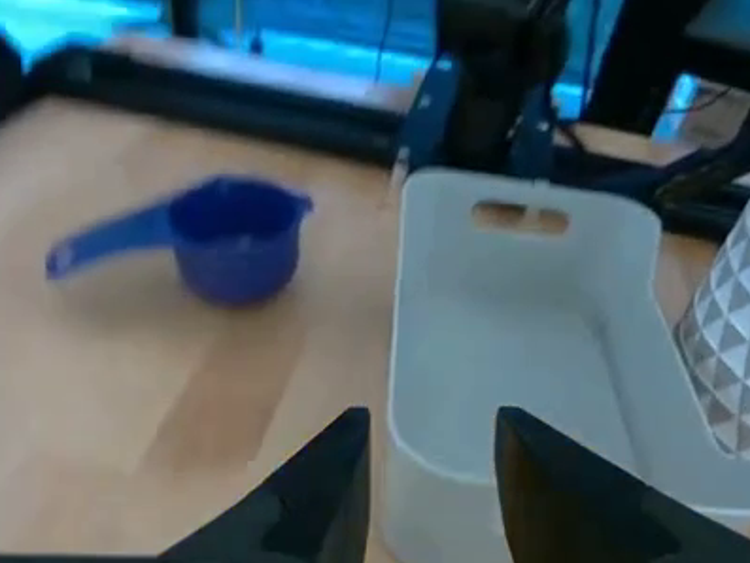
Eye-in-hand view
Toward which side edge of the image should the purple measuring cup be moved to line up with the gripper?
right
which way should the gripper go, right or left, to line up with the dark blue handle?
left
